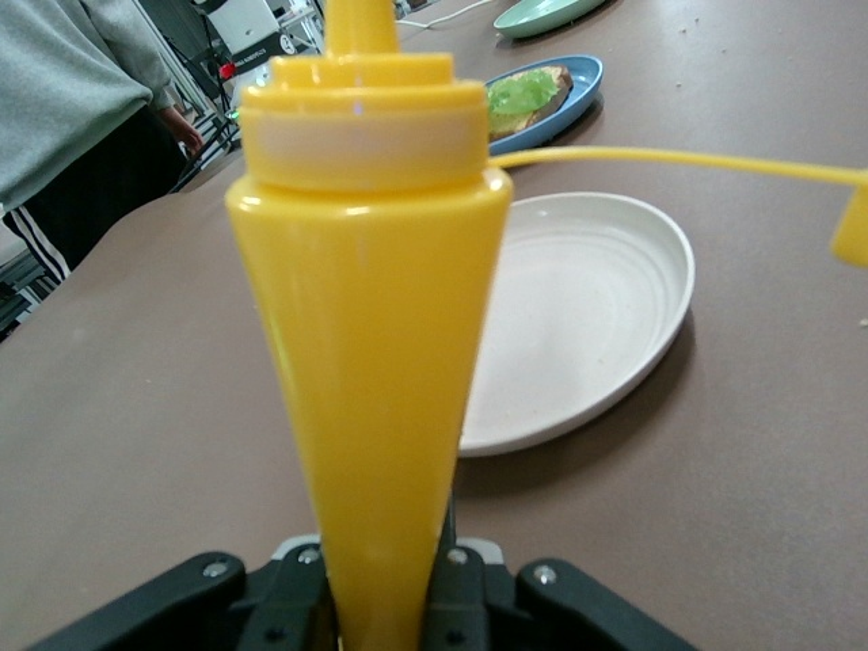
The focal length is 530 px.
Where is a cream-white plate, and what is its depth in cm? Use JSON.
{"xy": [594, 274], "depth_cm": 29.5}
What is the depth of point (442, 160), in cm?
6.4
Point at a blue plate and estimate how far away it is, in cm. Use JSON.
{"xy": [532, 136], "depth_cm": 44.9}
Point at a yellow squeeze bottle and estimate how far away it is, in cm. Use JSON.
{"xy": [369, 206], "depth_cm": 6.2}
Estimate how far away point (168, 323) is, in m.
0.530
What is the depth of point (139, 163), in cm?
111.4
